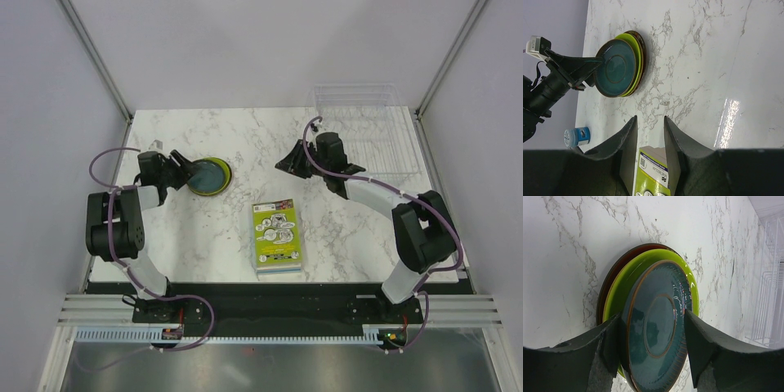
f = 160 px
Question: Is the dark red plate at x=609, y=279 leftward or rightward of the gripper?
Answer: Left

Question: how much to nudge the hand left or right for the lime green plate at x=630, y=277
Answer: Left 2.1 centimeters

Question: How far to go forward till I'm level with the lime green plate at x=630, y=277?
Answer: 2.2 centimeters

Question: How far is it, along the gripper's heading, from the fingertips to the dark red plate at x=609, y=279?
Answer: 1.9 centimeters

